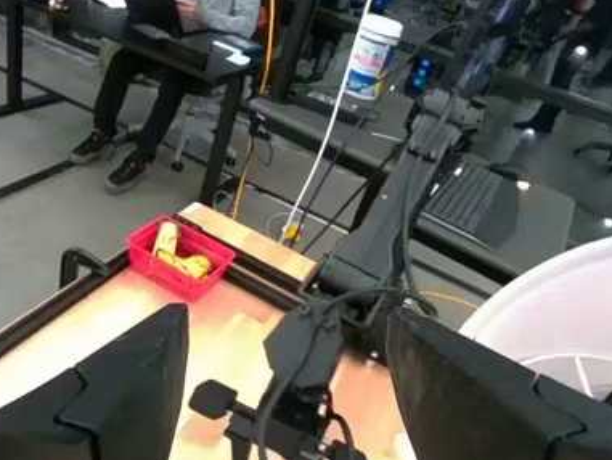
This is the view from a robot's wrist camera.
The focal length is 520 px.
Q1. What is the distance between the camera and the point at [294, 177]?
A) 1.56 meters B) 3.22 meters C) 0.75 meters
A1. B

Q2. Which is at a greater distance from the camera, the point at [439, 214] or the person at [199, 7]?
A) the point at [439, 214] B) the person at [199, 7]
A2. B

Q3. Camera-to-point at [77, 190] range?
A) 1.17 meters B) 2.49 meters
A3. B

Q4. Give me the range from the camera to the point at [74, 184].
A) 2.53 meters B) 1.77 meters
A4. A

Q5. Is the separation between the point at [126, 160] and the camera under 1 meter?
A) Yes B) No
A5. B

Q6. Judge whether the point at [191, 2] lies more than 4 meters away from the camera.
A) No B) Yes
A6. A

